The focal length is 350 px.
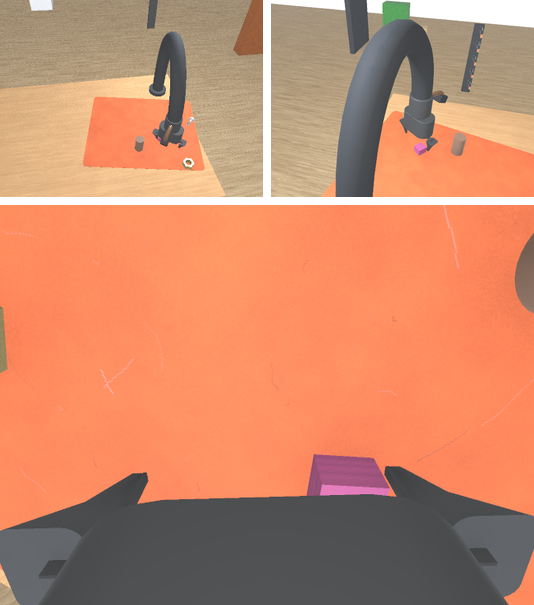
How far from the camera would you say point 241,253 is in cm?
11.3

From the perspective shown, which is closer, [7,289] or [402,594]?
[402,594]

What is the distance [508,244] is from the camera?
0.374 feet

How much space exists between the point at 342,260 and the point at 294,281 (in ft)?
0.055

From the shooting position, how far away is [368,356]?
0.424 ft

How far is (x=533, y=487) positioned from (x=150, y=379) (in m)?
0.171

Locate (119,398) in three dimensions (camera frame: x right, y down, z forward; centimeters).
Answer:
(-5.6, -0.3, 13.3)

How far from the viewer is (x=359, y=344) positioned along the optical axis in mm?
127

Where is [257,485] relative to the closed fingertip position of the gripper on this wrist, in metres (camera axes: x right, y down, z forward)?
(-0.004, 0.008, 0.014)

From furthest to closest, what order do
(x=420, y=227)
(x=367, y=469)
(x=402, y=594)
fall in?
1. (x=367, y=469)
2. (x=420, y=227)
3. (x=402, y=594)

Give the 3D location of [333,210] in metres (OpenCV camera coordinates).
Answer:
(0.020, -0.060, 0.108)

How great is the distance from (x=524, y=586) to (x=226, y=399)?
0.188 meters

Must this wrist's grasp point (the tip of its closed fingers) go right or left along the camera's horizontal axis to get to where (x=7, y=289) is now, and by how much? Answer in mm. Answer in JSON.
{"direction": "left", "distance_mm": 85}

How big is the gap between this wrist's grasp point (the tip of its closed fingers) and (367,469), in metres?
0.040

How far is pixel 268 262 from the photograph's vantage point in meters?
0.114

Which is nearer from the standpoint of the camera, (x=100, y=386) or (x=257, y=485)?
(x=100, y=386)

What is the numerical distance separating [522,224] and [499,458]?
9.1cm

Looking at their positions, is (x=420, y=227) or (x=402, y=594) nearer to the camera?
(x=402, y=594)

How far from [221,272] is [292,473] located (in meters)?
0.085

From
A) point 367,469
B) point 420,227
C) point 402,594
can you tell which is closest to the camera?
point 402,594

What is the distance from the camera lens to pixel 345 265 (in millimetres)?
115

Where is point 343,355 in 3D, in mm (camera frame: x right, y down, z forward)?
(28, -18, 129)

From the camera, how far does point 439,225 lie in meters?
0.111

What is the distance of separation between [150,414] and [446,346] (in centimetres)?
11.4

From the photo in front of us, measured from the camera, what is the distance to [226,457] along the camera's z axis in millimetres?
146

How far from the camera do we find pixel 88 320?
12.0 cm
